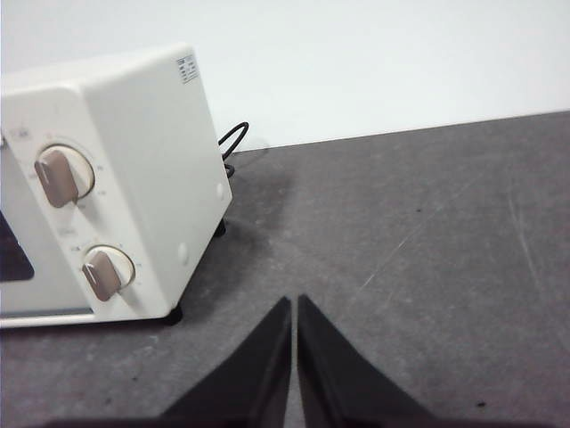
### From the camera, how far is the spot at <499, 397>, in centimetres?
It's 23.9 cm away.

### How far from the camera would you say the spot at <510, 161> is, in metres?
That's 0.515 m.

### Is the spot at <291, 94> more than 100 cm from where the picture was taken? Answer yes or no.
No.

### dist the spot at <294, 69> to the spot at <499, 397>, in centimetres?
~55.0 cm

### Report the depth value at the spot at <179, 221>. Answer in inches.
Roughly 13.2 in.

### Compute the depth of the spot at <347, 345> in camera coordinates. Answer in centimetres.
The spot at <347, 345> sits about 9.0 cm away.

